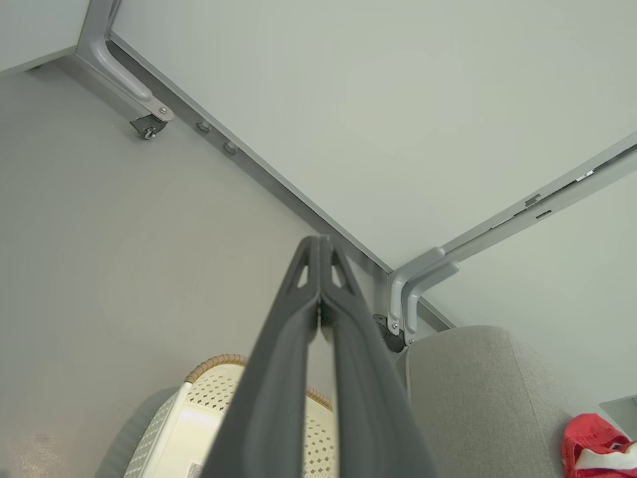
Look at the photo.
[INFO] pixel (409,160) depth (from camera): 29.7 inches.
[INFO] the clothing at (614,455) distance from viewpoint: 16.9 inches.
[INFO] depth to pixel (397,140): 28.6 inches.
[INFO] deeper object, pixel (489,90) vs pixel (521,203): Pixel (521,203).
